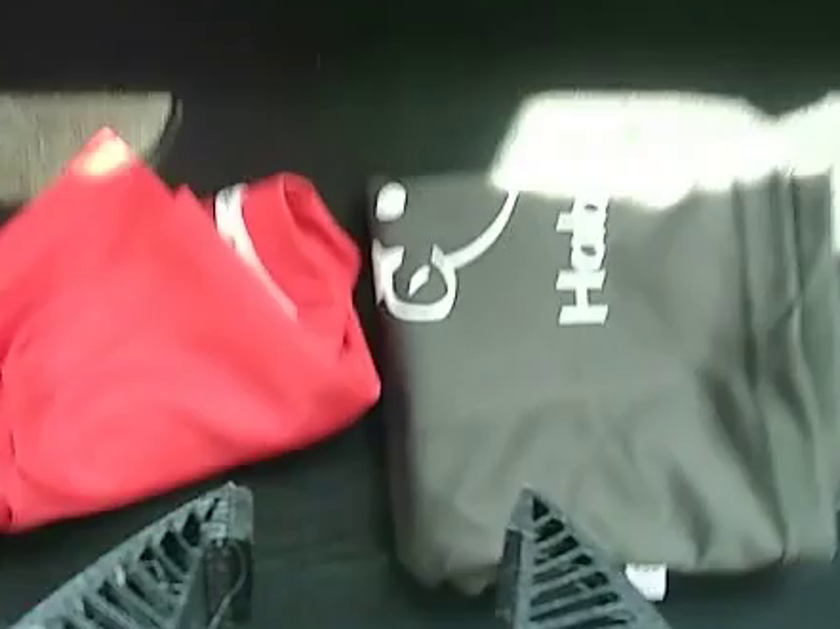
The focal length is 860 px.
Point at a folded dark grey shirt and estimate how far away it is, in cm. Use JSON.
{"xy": [606, 370], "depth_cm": 32.7}
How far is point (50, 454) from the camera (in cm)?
30.4
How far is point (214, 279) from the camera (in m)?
0.319
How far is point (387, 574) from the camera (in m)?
0.326
